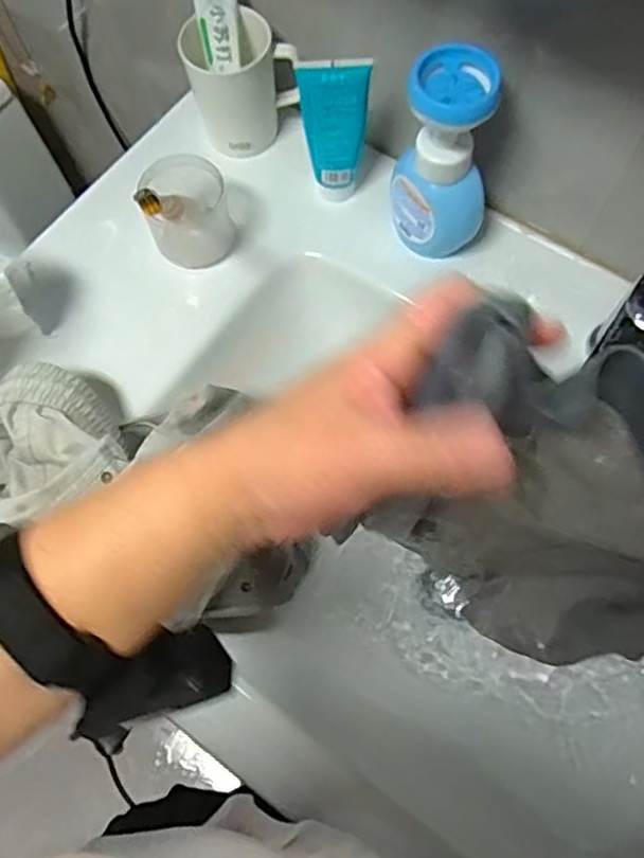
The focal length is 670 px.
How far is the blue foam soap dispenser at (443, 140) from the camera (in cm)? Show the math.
Opposite edges: (458, 42), (430, 258)
True size ≈ 17.4 cm
Apparent size = √((458 − 430)² + (258 − 42)²) = 218 px
Distance = focal length × true size / apparent size = 670 × 17.4 / 218 = 53.5 cm
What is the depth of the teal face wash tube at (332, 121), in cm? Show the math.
Opposite edges: (332, 61), (337, 200)
True size ≈ 12.3 cm
Apparent size = √((337 − 332)² + (200 − 61)²) = 139 px
Distance = focal length × true size / apparent size = 670 × 12.3 / 139 = 59.3 cm
